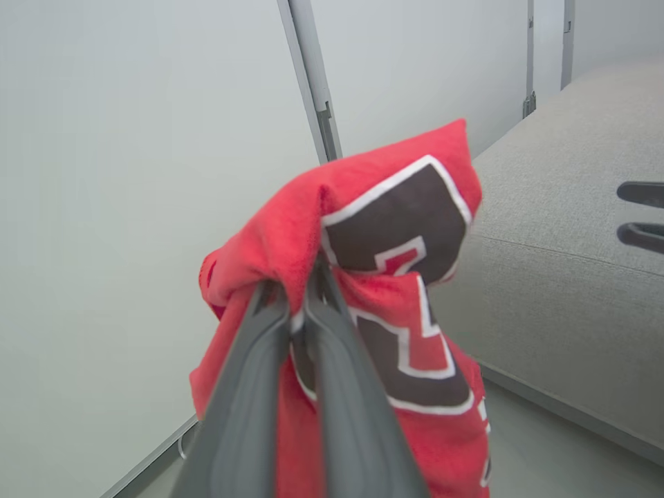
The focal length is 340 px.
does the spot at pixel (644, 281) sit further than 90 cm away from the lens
No.
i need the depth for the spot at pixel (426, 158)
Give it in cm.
Around 10.2 cm.
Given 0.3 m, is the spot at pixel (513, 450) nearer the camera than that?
No.
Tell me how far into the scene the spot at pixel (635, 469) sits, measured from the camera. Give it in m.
Around 0.498 m.
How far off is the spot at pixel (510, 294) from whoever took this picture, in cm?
Around 45.8 cm.
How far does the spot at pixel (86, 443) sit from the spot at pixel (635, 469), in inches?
Around 33.0 in.
